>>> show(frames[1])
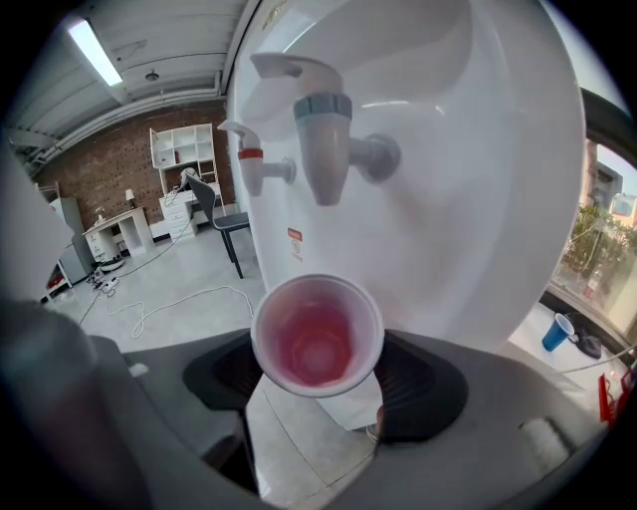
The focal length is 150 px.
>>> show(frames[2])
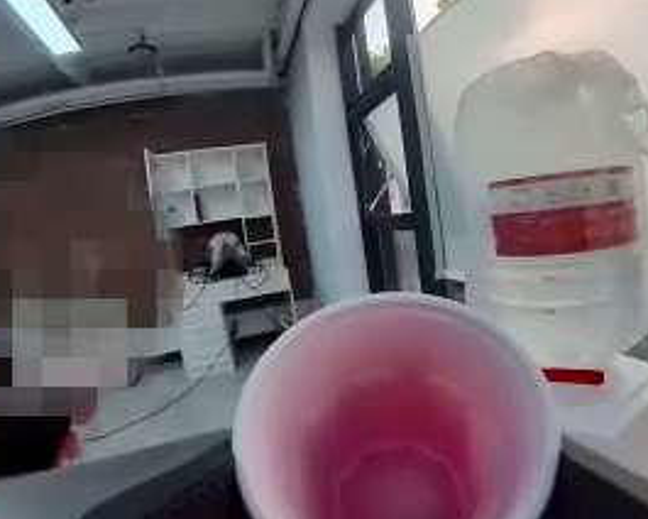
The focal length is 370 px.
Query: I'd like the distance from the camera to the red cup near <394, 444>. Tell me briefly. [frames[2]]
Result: Roughly 8.6 centimetres from the viewpoint.
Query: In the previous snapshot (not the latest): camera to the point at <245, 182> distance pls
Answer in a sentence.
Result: That's 12.9 centimetres.
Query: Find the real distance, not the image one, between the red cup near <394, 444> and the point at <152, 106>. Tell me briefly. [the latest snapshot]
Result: Roughly 392.6 centimetres in a straight line.
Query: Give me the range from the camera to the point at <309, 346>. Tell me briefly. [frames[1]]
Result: Roughly 8.0 centimetres.
